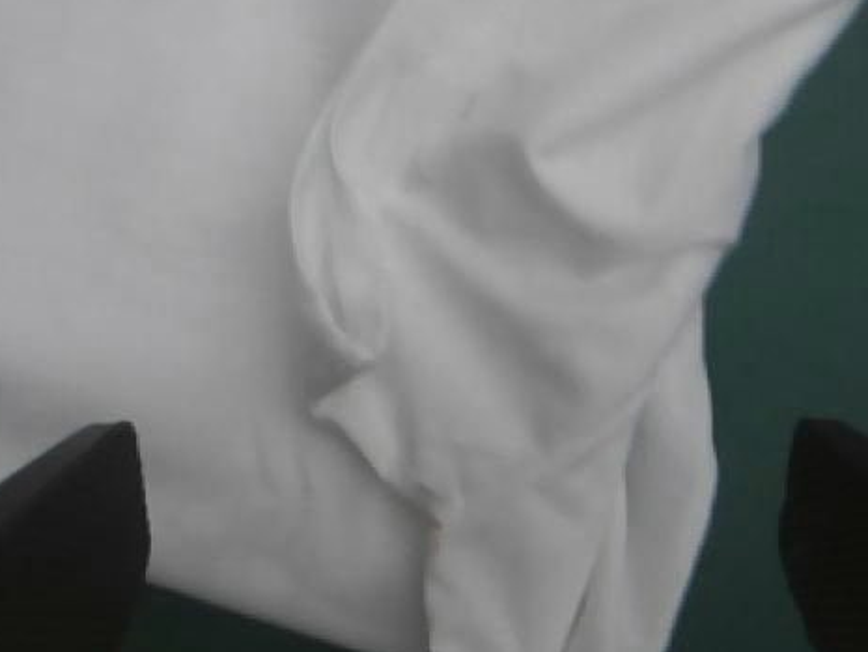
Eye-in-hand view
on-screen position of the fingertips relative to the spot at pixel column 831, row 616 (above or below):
Above
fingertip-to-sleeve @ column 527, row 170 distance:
7.9 cm
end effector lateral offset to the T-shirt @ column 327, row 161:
Left 2.8 cm
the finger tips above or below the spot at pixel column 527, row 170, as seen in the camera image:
Below
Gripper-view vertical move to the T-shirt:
Up
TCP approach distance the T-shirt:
9.3 cm
